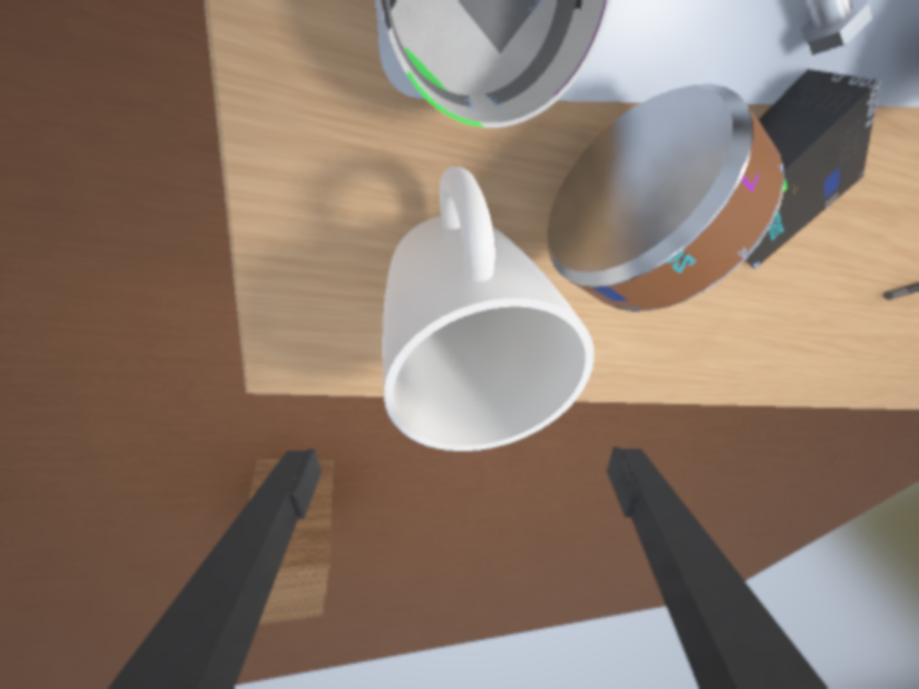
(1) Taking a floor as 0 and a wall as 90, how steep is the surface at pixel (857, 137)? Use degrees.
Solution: around 20°
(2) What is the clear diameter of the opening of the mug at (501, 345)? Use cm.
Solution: around 7.6 centimeters
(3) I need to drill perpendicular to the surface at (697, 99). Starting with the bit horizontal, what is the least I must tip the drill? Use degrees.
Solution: around 0°
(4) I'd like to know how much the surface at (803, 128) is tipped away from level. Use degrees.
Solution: around 90°
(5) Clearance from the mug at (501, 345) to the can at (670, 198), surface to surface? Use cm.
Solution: around 0.6 centimeters
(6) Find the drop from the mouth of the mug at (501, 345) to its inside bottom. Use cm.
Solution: around 8.4 centimeters
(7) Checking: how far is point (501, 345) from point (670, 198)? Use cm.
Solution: around 10.6 centimeters
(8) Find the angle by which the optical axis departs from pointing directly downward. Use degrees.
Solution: around 43°
